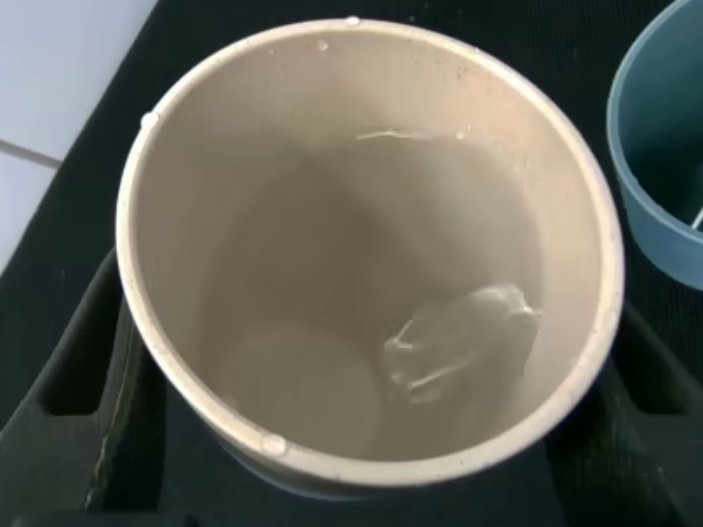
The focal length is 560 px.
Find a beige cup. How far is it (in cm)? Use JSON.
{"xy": [364, 181], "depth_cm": 12.3}
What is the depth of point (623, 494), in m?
0.077
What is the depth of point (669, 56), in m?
0.141
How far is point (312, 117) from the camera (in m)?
0.109
